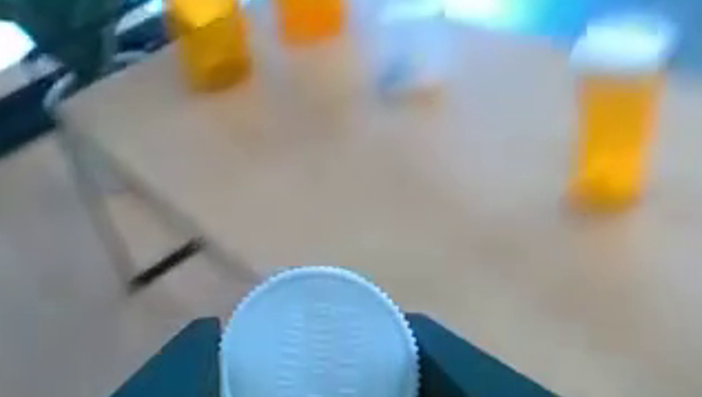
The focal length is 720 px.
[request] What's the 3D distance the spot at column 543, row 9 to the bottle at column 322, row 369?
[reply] Roughly 2.595 m.
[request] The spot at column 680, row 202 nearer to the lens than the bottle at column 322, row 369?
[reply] no
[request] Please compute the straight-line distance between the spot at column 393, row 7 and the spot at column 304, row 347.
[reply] Somewhere around 0.260 m.
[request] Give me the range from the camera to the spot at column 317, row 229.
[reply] Around 0.283 m.
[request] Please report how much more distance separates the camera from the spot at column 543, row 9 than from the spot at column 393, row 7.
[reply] By about 2.197 m.
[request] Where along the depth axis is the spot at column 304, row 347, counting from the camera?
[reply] 0.092 m or so.
